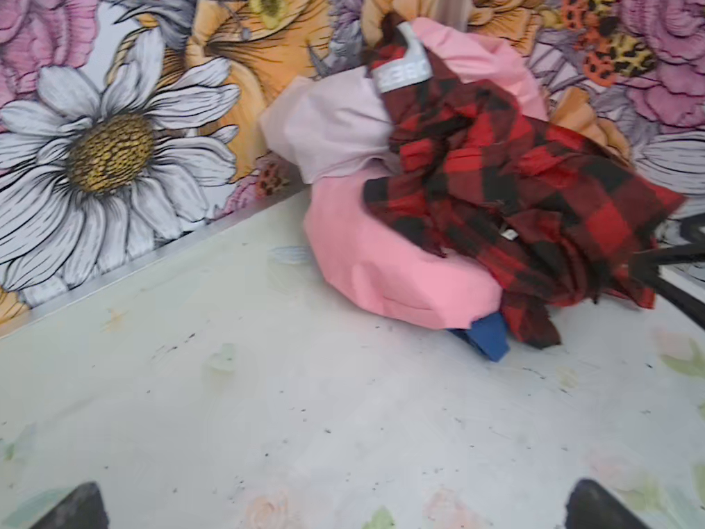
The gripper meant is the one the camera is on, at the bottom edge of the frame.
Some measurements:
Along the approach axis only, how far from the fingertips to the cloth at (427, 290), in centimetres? Roughly 33.1 centimetres ahead of the tips.
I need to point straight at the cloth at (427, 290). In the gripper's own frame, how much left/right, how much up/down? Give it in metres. The gripper should go 0.090 metres right and 0.155 metres down.
